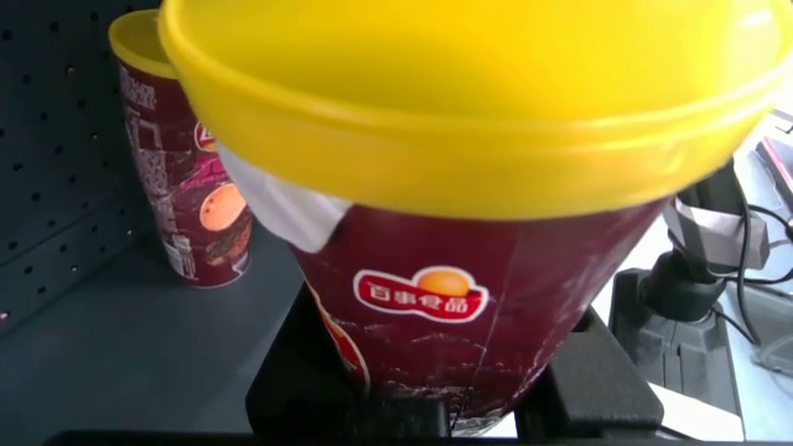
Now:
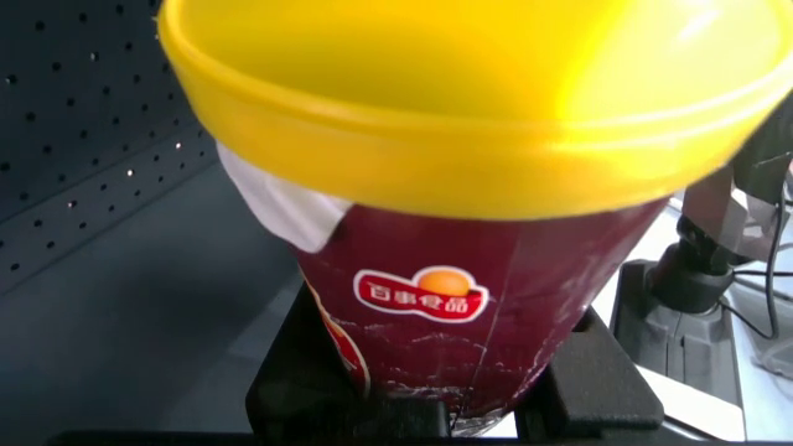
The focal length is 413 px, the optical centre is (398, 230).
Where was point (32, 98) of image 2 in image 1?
[20, 149]
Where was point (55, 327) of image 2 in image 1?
[48, 375]
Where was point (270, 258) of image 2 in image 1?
[263, 290]
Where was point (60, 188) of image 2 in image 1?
[49, 234]
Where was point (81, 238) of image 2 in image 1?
[72, 281]
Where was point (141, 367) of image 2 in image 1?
[137, 411]
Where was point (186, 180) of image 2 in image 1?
hidden
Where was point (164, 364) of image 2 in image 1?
[160, 407]
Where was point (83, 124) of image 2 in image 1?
[71, 169]
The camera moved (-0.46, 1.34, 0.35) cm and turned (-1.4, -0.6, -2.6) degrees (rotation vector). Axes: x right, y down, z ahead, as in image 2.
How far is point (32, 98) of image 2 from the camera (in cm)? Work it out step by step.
In image 1: (20, 149)
Lens distortion: small
Corrected for the turn = (20, 149) rotated by (1.4, 0.6, 2.6) degrees = (30, 122)
Disparity in y = 122 - 98 = 24 px
Pixels from centre = 122 - 230 = -108 px
Depth = (focal length · move down - pixels from centre · move ahead) / disparity = (413 · 1.34 - (-108) · 0.35) / 24 = (553.42 - (-37.8)) / 24 = 591.22 / 24 = 24.6 cm
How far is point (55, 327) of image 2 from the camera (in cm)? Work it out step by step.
In image 1: (48, 375)
Lens distortion: small
Corrected for the turn = (48, 375) rotated by (1.4, 0.6, 2.6) degrees = (52, 347)
Disparity in y = 347 - 327 = 20 px
Pixels from centre = 347 - 230 = 117 px
Depth = (focal length · move down - pixels from centre · move ahead) / disparity = (413 · 1.34 - 117 · 0.35) / 20 = (553.42 - 40.95) / 20 = 512.47 / 20 = 25.6 cm
